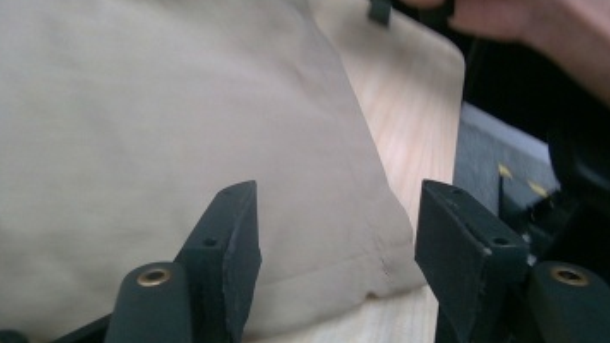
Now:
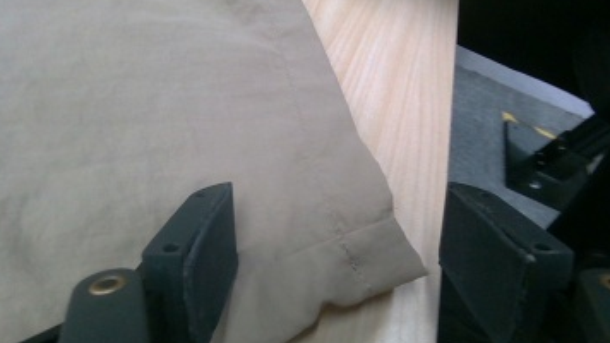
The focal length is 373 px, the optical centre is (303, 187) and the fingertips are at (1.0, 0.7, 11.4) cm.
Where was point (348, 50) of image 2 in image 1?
[380, 124]
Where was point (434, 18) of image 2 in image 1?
[442, 105]
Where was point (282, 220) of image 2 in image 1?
[341, 239]
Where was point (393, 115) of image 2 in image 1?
[412, 173]
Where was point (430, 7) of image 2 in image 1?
[440, 97]
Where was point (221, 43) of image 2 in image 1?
[296, 112]
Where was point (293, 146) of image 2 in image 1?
[347, 190]
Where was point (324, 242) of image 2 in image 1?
[369, 255]
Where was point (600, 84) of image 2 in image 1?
[565, 164]
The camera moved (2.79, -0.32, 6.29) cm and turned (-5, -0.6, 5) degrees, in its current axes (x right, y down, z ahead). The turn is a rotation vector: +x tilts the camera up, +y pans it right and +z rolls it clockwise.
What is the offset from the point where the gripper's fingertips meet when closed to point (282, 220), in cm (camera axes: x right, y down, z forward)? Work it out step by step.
Same point in image 1: (341, 239)
Lens distortion: small
With the camera's turn undone = (341, 239) rotated by (5, 0.6, -5) degrees = (348, 203)
Shift in x = 348 - 282 = 66 px
Pixels from centre = 348 - 303 = 45 px
Depth = (focal length * move right - pixels from centre * move ahead) / shift = (373 * 2.79 - 45 * 6.29) / 66 = (1040.67 - 283.05) / 66 = 757.62 / 66 = 11.5 cm
Right of the camera = (x - centre x) * depth / focal length = (282 - 303) * 11.5 / 373 = -0.6 cm
Down from the camera = (y - centre y) * depth / focal length = (220 - 187) * 11.5 / 373 = 1.0 cm
Offset = (right, down, depth) - fingertips = (-0.6, 1.0, 11.5) - (1.0, 0.7, 11.4) = (-1.6, 0.3, 0.1) cm
Between the fingers? yes
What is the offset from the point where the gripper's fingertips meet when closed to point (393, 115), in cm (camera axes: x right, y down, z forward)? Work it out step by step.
Same point in image 1: (412, 173)
Lens distortion: small
With the camera's turn undone = (412, 173) rotated by (5, 0.6, -5) degrees = (414, 130)
Shift in x = 414 - 393 = 21 px
Pixels from centre = 414 - 303 = 111 px
Depth = (focal length * move right - pixels from centre * move ahead) / shift = (373 * 2.79 - 111 * 6.29) / 21 = (1040.67 - 698.19) / 21 = 342.48 / 21 = 16.3 cm
Right of the camera = (x - centre x) * depth / focal length = (393 - 303) * 16.3 / 373 = 3.9 cm
Down from the camera = (y - centre y) * depth / focal length = (115 - 187) * 16.3 / 373 = -3.1 cm
Offset = (right, down, depth) - fingertips = (3.9, -3.1, 16.3) - (1.0, 0.7, 11.4) = (2.9, -3.8, 4.9) cm
Between the fingers? no
